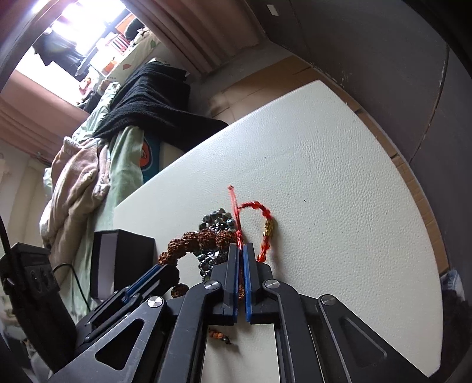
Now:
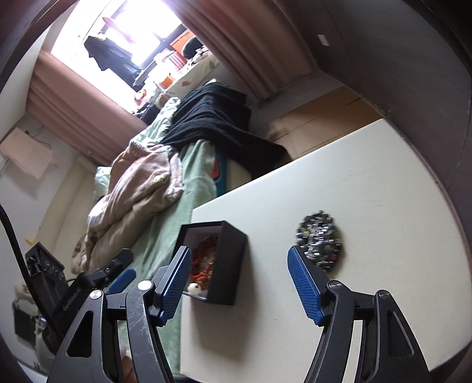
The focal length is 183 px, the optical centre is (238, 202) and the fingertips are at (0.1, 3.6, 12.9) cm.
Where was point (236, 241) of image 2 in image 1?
[137, 247]
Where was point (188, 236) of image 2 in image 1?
[104, 241]
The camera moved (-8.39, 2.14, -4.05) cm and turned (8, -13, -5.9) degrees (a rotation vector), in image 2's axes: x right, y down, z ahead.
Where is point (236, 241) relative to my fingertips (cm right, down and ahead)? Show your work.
In image 1: (137, 247)
Lens distortion: too large to triangulate
Estimated depth ≈ 25.6 cm
Right of the camera = (x - centre x) * depth / focal length = (236 - 238) * 25.6 / 183 = -0.3 cm
Down from the camera = (y - centre y) * depth / focal length = (241 - 202) * 25.6 / 183 = 5.5 cm
Offset = (right, down, depth) - fingertips = (-0.3, 5.5, 25.6) - (0.1, 3.6, 12.9) = (-0.4, 1.9, 12.7) cm
Between the fingers? no
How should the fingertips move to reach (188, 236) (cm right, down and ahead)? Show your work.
In image 1: (104, 241)
Lens distortion: too large to triangulate
Estimated depth ≈ 31.0 cm
Right of the camera ≈ -8.8 cm
Down from the camera ≈ 5.9 cm
Offset = (right, down, depth) - fingertips = (-8.8, 5.9, 31.0) - (0.1, 3.6, 12.9) = (-8.9, 2.3, 18.1) cm
Between the fingers? no
